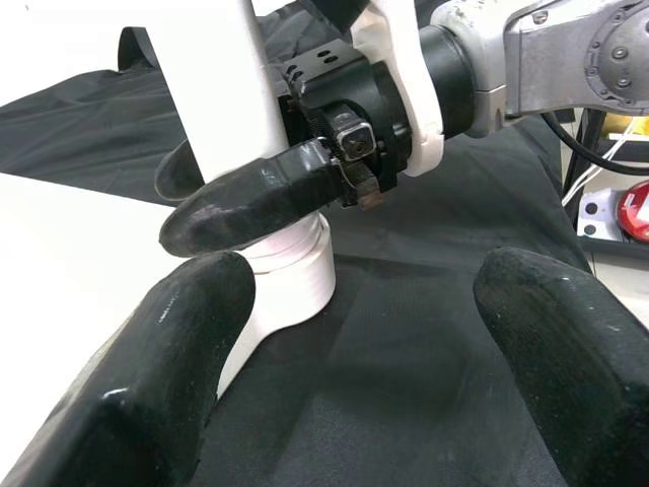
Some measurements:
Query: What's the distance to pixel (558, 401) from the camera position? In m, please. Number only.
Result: 0.070
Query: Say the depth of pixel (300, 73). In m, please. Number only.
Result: 0.150
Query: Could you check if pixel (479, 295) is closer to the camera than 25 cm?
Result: Yep.
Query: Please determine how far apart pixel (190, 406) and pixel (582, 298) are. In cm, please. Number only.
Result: 6.7
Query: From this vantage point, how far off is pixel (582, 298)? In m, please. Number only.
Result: 0.068
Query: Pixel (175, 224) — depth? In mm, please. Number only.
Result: 133
